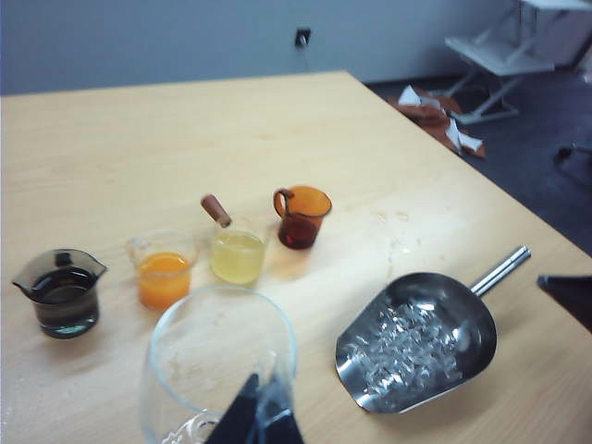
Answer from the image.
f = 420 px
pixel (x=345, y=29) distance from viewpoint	2.3m
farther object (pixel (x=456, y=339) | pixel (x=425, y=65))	pixel (x=425, y=65)
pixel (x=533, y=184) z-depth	2.4m
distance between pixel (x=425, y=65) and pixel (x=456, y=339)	2.9m
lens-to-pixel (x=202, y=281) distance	0.5m
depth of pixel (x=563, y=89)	3.8m
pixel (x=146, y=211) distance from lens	0.5m
